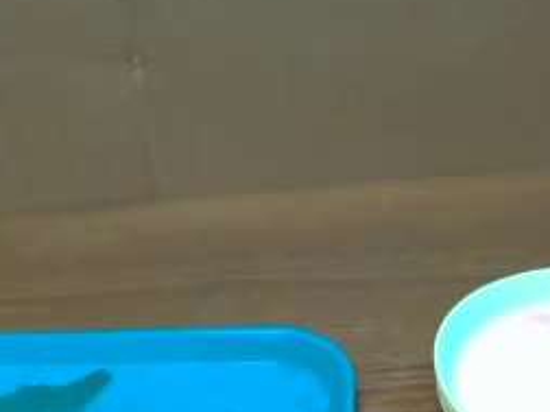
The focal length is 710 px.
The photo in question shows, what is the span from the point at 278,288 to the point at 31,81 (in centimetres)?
30.3

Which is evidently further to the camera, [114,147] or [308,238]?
[114,147]

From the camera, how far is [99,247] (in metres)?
0.576

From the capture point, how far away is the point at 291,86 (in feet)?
1.967

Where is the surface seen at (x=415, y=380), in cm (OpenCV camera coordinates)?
(7.5, 9.4, 38.6)

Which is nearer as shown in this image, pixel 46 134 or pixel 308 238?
pixel 308 238

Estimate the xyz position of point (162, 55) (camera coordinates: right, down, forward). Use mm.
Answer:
(-96, -128, 597)

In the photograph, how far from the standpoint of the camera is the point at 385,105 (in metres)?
0.600

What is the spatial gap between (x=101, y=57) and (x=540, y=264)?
1.257ft

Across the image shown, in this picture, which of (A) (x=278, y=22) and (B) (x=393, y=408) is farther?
(A) (x=278, y=22)

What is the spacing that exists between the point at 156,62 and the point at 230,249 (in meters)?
0.178

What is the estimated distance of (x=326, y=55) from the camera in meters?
0.587

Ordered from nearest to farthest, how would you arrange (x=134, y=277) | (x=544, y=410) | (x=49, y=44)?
(x=544, y=410) → (x=134, y=277) → (x=49, y=44)

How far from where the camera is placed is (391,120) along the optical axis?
0.604 metres

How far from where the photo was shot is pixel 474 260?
0.489m

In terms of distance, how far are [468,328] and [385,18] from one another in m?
0.287

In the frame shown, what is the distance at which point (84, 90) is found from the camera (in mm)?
614

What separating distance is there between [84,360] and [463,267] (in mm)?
256

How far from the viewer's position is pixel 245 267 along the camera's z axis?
20.42 inches

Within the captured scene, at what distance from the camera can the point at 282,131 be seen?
61.6 centimetres

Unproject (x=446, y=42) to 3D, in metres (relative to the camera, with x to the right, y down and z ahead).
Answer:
(0.134, -0.130, 0.575)

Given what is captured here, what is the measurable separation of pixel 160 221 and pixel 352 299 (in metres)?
0.211

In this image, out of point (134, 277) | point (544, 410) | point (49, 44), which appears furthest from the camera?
point (49, 44)
